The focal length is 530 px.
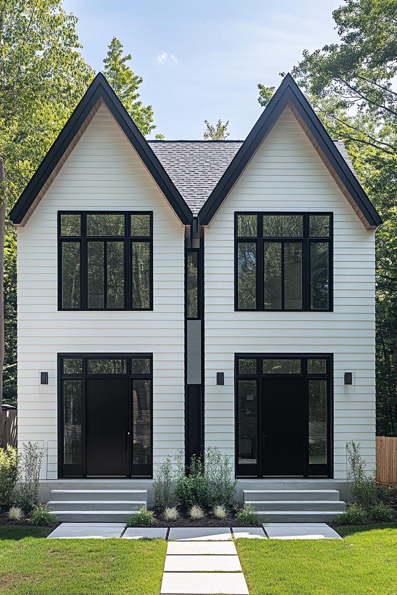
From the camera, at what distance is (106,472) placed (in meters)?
11.5

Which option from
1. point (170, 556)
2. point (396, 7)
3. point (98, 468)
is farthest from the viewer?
point (396, 7)

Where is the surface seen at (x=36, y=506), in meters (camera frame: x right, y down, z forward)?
(-3.34, 4.32, 10.86)

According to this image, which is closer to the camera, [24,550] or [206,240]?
[24,550]

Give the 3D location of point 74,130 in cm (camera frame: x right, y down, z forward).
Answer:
(-268, -362, 1136)

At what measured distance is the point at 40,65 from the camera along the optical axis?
1555cm

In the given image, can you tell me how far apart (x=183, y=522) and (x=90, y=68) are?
56.6 feet

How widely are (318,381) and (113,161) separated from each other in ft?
22.3

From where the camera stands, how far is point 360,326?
11.9 metres

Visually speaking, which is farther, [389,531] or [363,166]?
[363,166]

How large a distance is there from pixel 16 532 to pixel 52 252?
5746 millimetres

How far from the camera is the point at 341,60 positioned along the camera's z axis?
62.6 feet

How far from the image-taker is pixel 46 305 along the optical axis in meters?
11.7

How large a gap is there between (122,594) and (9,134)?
1293 cm

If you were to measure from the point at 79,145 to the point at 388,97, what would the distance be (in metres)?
13.0

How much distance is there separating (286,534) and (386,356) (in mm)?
13258

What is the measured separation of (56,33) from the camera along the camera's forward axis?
53.0ft

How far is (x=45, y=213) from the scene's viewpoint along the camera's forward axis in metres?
11.8

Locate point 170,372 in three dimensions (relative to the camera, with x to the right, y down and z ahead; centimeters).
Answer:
(-62, 166, 1165)

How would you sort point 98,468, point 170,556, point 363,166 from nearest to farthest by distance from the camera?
point 170,556 → point 98,468 → point 363,166

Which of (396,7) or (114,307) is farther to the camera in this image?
(396,7)

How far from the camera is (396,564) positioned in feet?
26.2

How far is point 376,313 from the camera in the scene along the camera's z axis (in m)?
19.4
